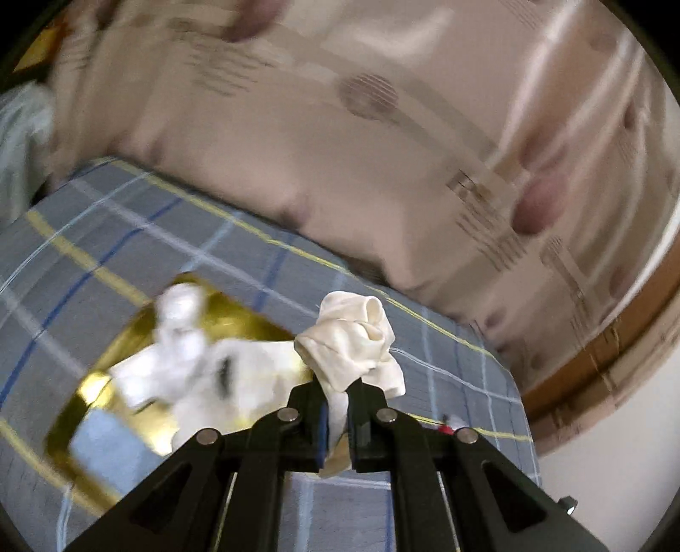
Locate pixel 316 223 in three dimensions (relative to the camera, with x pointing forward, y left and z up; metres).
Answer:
(0.431, 0.031, 0.117)

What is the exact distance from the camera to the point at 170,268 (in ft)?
0.91

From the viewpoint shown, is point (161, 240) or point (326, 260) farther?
point (326, 260)

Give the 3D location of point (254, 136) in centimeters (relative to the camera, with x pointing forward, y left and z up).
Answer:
(33.3, 12.3, 23.8)

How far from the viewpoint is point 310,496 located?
7.61 inches

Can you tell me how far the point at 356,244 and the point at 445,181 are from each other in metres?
0.19

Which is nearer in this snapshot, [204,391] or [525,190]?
[204,391]

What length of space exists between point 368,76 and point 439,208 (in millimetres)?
243

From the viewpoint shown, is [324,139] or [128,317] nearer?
[128,317]

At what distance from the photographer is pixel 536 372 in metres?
0.63

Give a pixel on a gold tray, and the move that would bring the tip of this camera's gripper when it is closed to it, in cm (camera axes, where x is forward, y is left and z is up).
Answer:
[123,340], offset (3.5, 17.9, -0.5)

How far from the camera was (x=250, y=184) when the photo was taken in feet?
1.26

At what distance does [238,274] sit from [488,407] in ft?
1.73

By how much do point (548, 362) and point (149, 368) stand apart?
935 mm

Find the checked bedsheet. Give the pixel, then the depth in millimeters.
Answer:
(128,238), 258 millimeters

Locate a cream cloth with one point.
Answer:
(355, 340)

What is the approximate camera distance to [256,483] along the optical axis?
0.05 m

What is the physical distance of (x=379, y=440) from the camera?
0.07 meters

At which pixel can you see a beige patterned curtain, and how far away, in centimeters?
[340, 149], 34.9 centimeters

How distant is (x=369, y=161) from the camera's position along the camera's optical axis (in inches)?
14.15

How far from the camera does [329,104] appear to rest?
0.993ft
